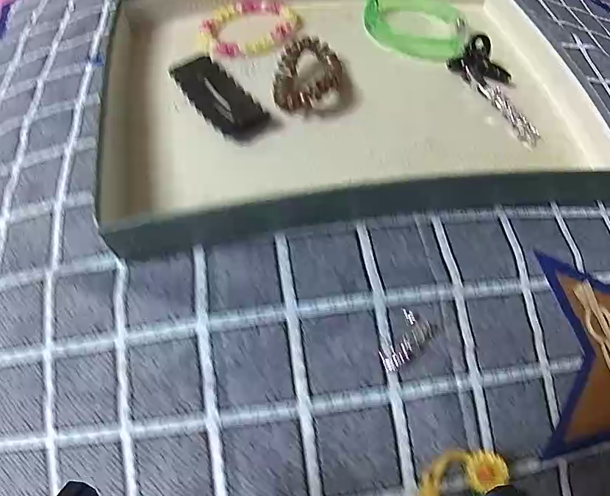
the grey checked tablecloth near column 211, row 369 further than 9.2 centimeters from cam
Yes
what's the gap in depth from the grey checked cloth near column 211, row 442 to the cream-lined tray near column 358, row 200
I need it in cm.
3.1 centimeters
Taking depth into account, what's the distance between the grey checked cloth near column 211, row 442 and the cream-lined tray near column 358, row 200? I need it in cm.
12.4 centimeters
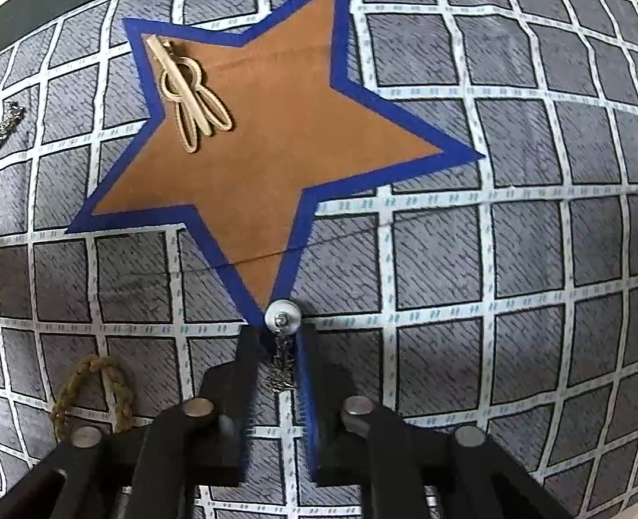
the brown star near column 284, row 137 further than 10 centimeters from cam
Yes
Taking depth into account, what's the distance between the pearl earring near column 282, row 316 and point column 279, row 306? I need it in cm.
0.4 centimeters
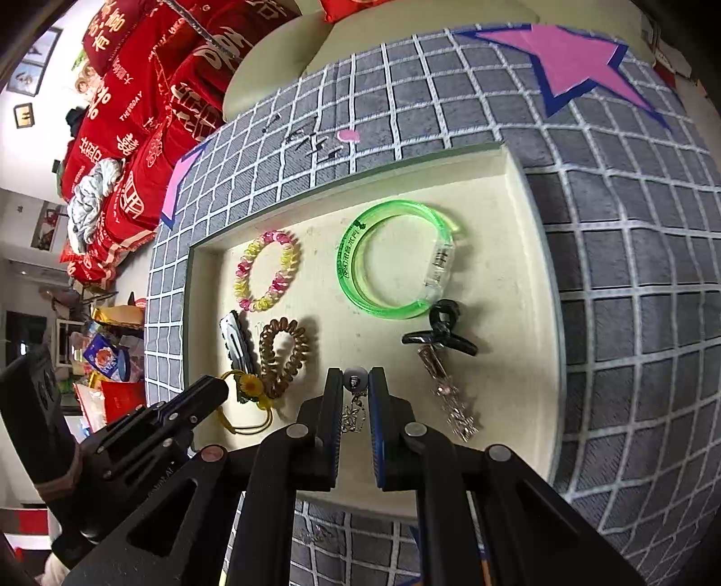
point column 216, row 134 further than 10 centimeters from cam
Yes
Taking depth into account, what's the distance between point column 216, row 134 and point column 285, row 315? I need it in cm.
35.1 centimeters
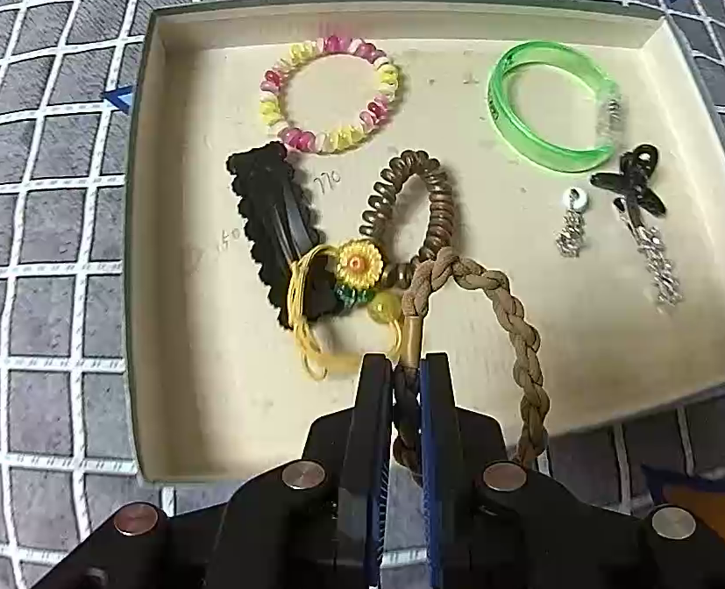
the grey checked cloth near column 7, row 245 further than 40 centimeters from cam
No
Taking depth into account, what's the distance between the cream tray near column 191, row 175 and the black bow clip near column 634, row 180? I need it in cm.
21.2 centimeters
